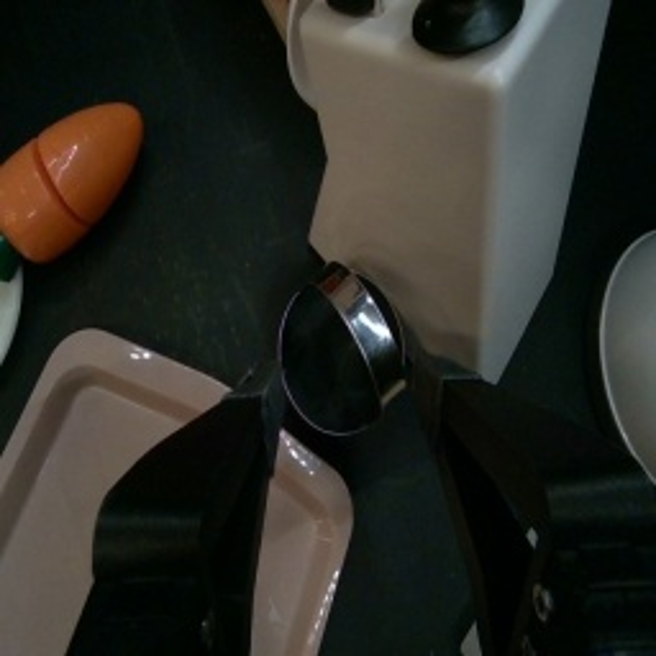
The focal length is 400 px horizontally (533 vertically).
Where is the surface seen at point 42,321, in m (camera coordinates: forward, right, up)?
(0.204, -0.147, 0.002)

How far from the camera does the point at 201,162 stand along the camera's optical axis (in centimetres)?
23.4

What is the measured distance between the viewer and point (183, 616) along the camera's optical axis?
6.7cm

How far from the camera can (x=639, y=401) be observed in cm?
21.6

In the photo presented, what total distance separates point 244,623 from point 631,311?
236mm

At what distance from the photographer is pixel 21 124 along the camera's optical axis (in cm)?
22.2

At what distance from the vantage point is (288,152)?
243mm

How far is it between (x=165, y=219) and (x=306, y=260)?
8.0cm

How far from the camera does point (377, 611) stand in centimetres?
20.3

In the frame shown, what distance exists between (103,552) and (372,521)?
161 millimetres

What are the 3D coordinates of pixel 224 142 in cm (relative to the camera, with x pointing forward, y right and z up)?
(23.8, -6.3, 8.2)

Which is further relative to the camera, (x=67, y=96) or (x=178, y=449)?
(x=67, y=96)

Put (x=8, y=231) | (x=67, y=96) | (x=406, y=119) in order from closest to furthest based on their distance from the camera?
(x=406, y=119) → (x=8, y=231) → (x=67, y=96)

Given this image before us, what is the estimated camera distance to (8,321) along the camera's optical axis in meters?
0.19

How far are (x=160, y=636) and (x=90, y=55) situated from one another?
0.26 meters

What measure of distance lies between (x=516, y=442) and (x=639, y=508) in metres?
0.02

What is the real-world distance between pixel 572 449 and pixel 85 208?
0.21 meters

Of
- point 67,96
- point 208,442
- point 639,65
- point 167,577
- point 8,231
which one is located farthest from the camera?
point 639,65

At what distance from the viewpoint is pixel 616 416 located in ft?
0.73

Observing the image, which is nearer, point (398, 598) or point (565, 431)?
point (565, 431)

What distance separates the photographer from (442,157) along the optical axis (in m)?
0.12

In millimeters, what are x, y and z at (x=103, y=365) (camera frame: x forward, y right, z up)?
(192, -109, -14)

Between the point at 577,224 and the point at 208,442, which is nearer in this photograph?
the point at 208,442
